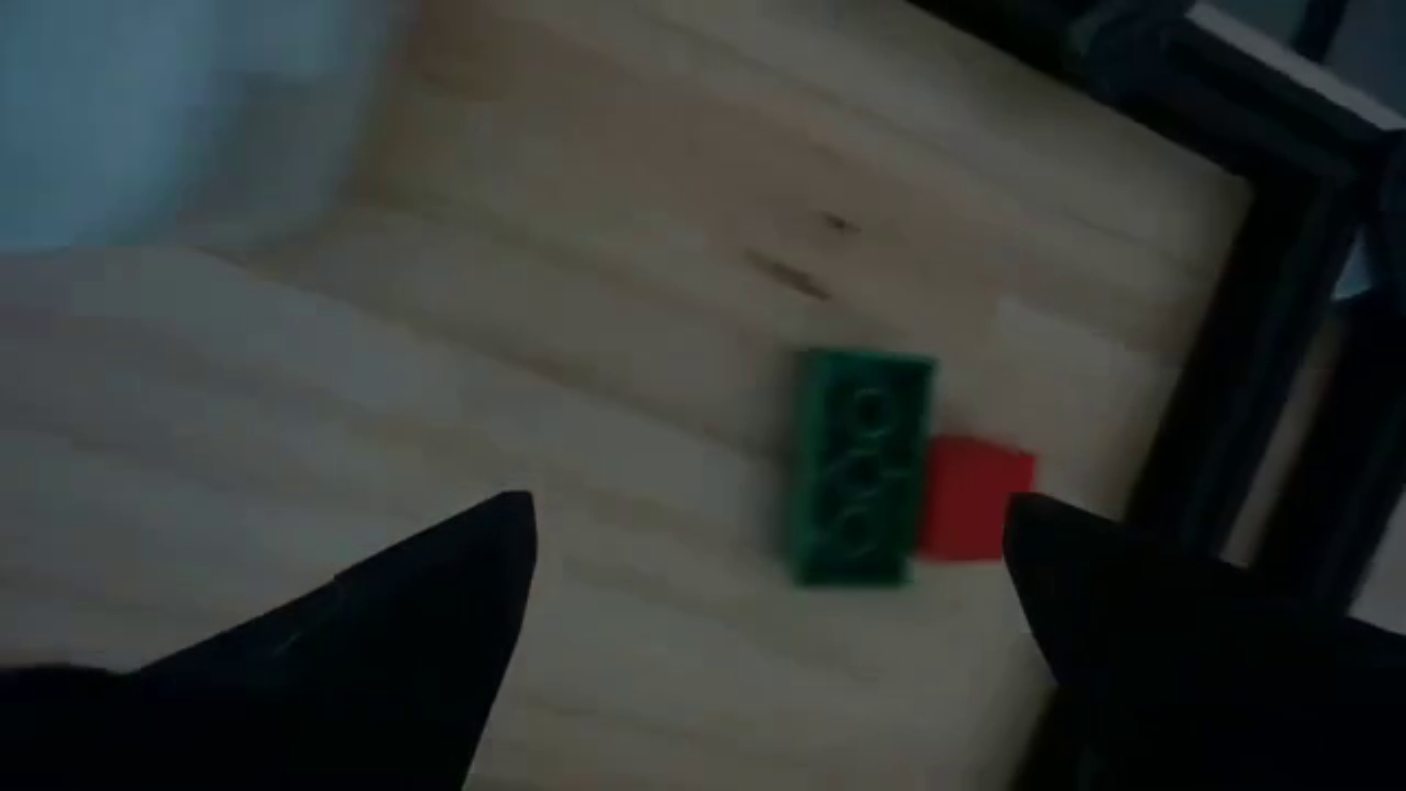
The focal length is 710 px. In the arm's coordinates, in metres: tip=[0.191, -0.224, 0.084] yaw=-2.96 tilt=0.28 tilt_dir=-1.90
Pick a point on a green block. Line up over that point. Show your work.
Green block: at (862, 464)
Where the gripper would land: (701, 425)
Offset right in the image ~ 0.042 m
Offset up in the image ~ -0.010 m
Image right, in the arm's axes = (cos(yaw), sin(yaw)) = (cos(-2.96), sin(-2.96)) = (-0.984, -0.181)
Image up, in the arm's axes = (-sin(yaw), cos(yaw)) = (0.181, -0.984)
Move = offset right * image right + offset up * image up = 0.042 * (-0.984, -0.181) + (-0.010) * (0.181, -0.984) = (-0.043, 0.002) m
Target = tip + move = (0.191, -0.224) + (-0.043, 0.002) = (0.148, -0.222) m
Distance to move = sqrt((-0.043)**2 + 0.002**2) = 0.043 m
Lined up to begin with (within 0.02 m)? 0.043 >= 0.02, so no
